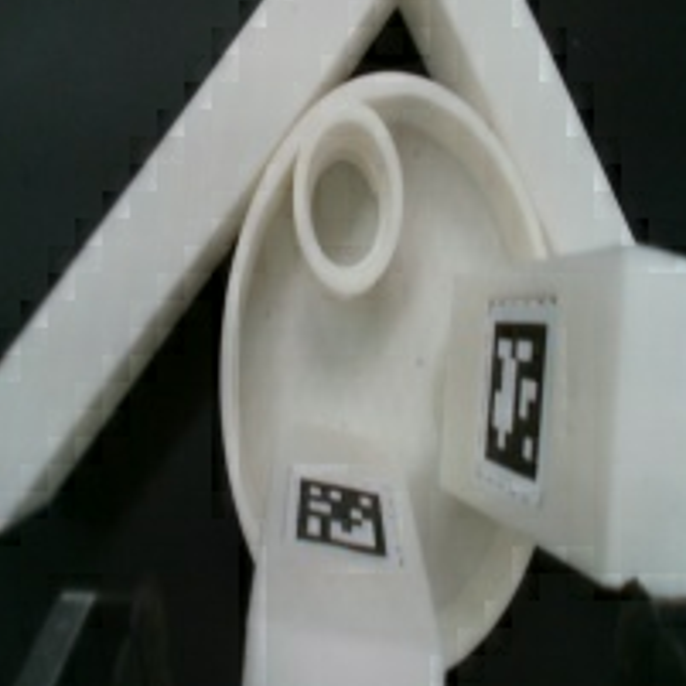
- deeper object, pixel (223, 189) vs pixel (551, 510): pixel (223, 189)
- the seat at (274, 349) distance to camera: 0.18m
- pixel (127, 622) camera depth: 0.07m
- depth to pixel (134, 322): 0.15m
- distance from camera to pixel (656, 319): 0.10m
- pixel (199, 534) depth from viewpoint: 0.18m
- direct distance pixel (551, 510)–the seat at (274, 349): 0.09m
